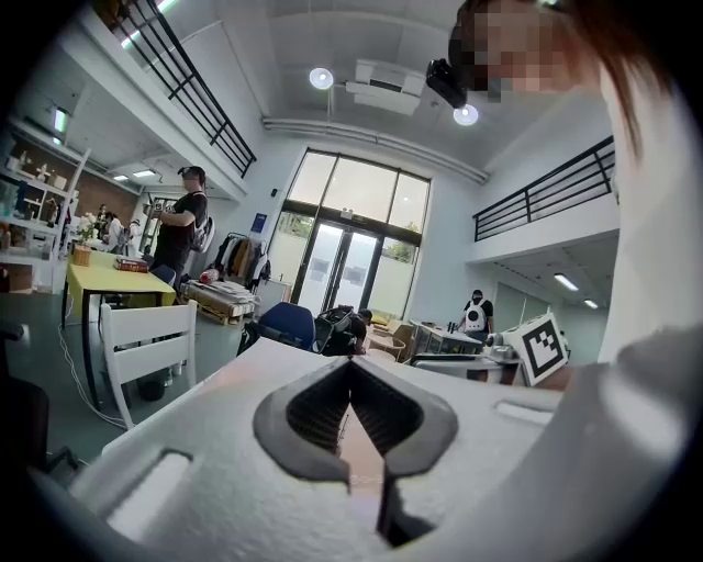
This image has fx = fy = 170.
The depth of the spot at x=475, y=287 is 3.57 m.
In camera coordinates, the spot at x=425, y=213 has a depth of 3.87 m.
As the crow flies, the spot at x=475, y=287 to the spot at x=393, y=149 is 4.03 m.
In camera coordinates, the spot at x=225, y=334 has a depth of 1.94 m.
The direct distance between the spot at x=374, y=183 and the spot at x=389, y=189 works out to 0.43 m.
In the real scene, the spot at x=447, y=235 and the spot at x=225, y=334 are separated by 4.80 m, point to point.
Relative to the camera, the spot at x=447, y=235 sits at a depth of 3.63 m.
